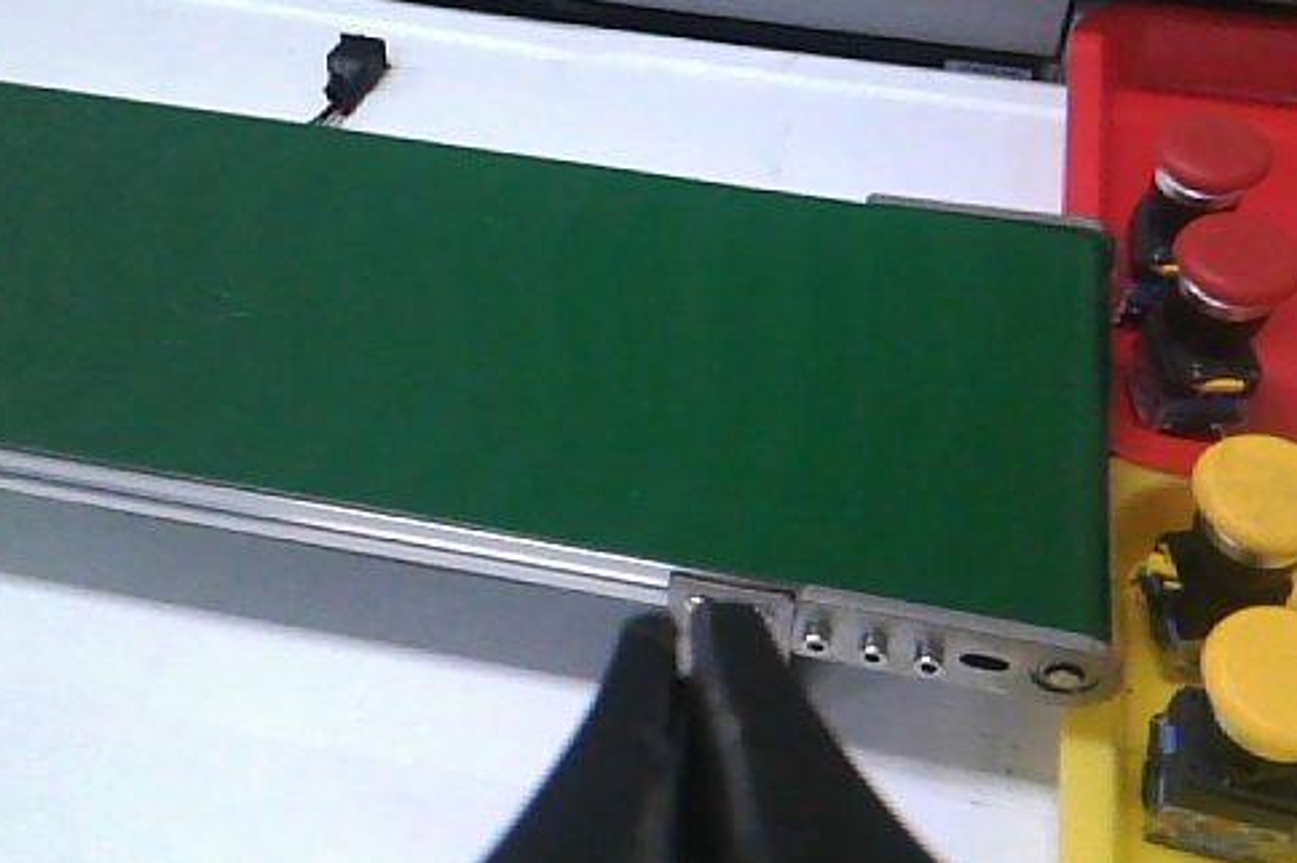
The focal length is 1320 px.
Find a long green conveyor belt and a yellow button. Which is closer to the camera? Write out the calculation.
Long green conveyor belt: at (759, 384), depth ≈ 37.8 cm
Yellow button: at (1284, 679), depth ≈ 30.3 cm
Compare the depths: 30.3 < 37.8
Closer to the camera: yellow button
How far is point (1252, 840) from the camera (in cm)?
33.6
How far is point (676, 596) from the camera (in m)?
0.341
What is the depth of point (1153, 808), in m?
0.346
